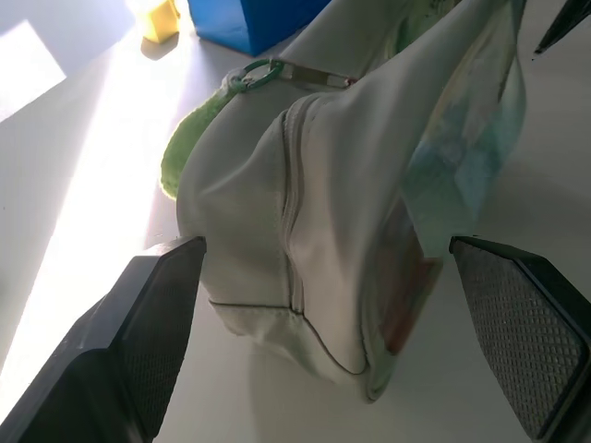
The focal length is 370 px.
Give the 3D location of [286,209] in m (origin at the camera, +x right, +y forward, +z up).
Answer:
(-0.003, 0.113, 0.004)

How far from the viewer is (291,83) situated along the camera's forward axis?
0.501 feet

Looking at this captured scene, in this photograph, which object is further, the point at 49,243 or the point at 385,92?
the point at 49,243

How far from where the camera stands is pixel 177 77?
1.579 feet

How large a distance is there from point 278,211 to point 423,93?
0.176ft

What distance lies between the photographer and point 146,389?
0.218ft

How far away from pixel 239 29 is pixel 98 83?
8.62 inches

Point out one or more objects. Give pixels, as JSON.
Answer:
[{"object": "green plush keychain", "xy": [189, 147]}]

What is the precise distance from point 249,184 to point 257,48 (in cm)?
41.9

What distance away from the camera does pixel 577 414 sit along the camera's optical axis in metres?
0.06

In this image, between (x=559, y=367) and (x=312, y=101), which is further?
(x=312, y=101)

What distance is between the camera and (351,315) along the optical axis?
10.8 centimetres

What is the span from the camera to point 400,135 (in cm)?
9.7

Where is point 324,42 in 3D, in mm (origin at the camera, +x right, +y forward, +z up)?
(13, 170, 85)

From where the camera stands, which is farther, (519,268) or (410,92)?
(410,92)

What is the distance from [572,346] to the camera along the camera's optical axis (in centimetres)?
6.1

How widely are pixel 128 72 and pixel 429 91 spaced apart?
53.0cm

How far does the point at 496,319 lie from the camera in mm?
82
